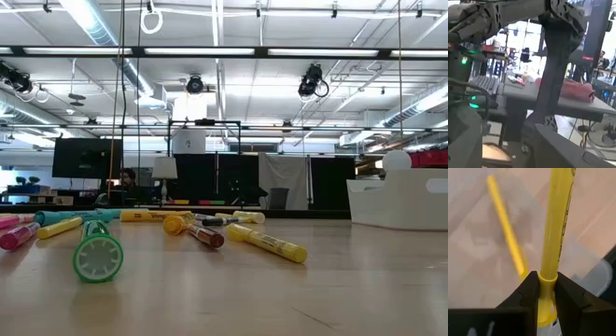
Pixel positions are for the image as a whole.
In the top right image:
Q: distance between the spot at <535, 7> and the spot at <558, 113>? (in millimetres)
548
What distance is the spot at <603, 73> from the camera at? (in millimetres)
4940
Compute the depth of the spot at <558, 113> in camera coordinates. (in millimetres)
875
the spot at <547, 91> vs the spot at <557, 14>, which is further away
spot at <547, 91>
